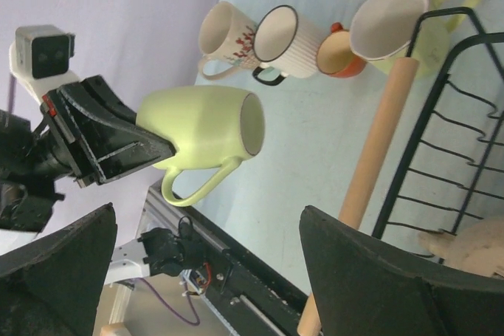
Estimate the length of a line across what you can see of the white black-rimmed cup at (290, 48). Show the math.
Actual span ≈ 10.6 cm
Endpoints: (254, 39), (315, 55)
Span in the image = √((315 − 254)² + (55 − 39)²) = 63 px
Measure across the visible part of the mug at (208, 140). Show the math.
Actual span ≈ 9.0 cm
Endpoints: (188, 86), (222, 179)
Span in the image = √((222 − 188)² + (179 − 86)²) = 99 px
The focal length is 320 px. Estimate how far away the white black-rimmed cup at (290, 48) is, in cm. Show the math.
Distance = focal length × actual span ÷ span in the image = 320 × 10.6 ÷ 63 = 53.8 cm
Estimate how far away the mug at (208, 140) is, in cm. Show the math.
Distance = focal length × actual span ÷ span in the image = 320 × 9.0 ÷ 99 = 29.1 cm
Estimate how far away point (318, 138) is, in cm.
52.3
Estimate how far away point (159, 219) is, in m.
0.89
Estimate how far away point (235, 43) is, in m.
0.53
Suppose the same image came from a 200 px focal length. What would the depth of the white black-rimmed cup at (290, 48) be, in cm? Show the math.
Distance = focal length × actual span ÷ span in the image = 200 × 10.6 ÷ 63 = 33.7 cm
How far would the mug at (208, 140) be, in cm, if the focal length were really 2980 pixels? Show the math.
Distance = focal length × actual span ÷ span in the image = 2980 × 9.0 ÷ 99 = 270.9 cm
